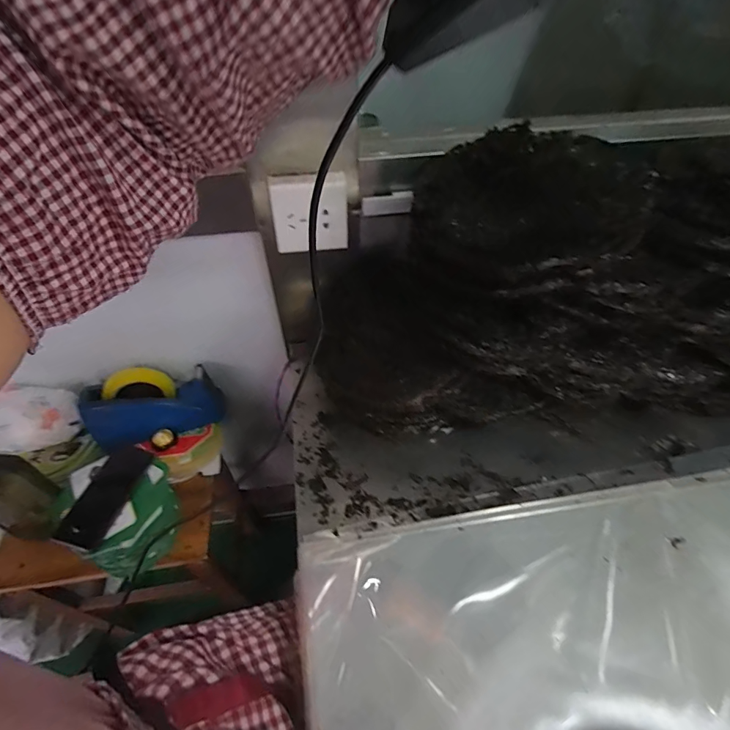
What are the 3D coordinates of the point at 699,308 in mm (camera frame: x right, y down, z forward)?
(357, -60, 441)

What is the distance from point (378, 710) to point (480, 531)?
18.8cm

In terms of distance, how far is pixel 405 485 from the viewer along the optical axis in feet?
1.63

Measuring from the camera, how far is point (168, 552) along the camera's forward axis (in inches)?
26.27

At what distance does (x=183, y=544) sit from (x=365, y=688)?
0.42m

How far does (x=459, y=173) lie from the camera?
430 mm

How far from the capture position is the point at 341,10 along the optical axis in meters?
0.15

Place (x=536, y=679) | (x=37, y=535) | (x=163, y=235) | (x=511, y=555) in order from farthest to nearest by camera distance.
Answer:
1. (x=37, y=535)
2. (x=511, y=555)
3. (x=536, y=679)
4. (x=163, y=235)

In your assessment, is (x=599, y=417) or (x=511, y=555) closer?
(x=511, y=555)

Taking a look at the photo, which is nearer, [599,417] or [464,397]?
[464,397]

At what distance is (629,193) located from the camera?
36.3 centimetres

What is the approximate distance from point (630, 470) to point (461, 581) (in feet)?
0.85

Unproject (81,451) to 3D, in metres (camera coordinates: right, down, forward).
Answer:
(-0.482, 0.148, 0.705)

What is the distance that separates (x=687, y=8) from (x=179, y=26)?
8.303 feet

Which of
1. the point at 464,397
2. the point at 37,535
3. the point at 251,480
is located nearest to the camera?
the point at 464,397

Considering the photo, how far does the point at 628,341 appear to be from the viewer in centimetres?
46.3

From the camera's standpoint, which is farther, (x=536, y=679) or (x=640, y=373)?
(x=640, y=373)

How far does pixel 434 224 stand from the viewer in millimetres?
394

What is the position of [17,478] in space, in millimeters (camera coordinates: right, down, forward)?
(-525, 172, 626)

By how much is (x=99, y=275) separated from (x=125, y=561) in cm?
61.4

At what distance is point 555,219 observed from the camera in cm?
36.8

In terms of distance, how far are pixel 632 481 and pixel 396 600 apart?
31.4 centimetres

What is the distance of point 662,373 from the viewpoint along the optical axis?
0.50 meters
